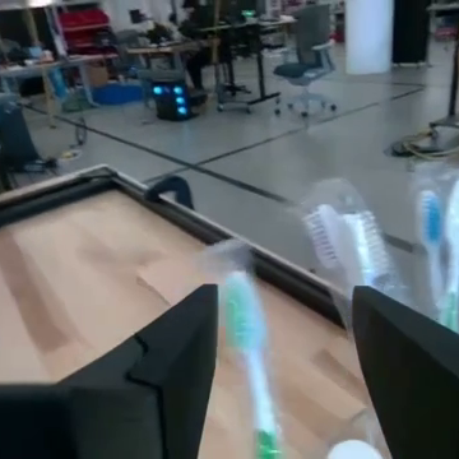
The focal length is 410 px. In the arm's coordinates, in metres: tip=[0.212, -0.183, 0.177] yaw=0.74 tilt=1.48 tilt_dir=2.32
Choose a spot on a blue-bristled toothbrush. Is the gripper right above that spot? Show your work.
Blue-bristled toothbrush: at (429, 204)
Spot straight below the gripper: below the picture
Error right in the picture: about 0.086 m
Error up in the picture: about 0.116 m
Picture right, in the arm's axes = (cos(yaw), sin(yaw)) = (cos(0.74), sin(0.74)) = (0.738, 0.674)
Picture up, in the arm's axes = (-sin(yaw), cos(yaw)) = (-0.674, 0.738)
Move = error right * picture right + error up * picture up = 0.086 * (0.738, 0.674) + 0.116 * (-0.674, 0.738) = (-0.015, 0.144) m
New position = tip + move = (0.212, -0.183) + (-0.015, 0.144) = (0.197, -0.039) m
Distance to move = sqrt((-0.015)^2 + 0.144^2) = 0.145 m
Lined up (within 0.02 m)? 0.145 >= 0.02, so no
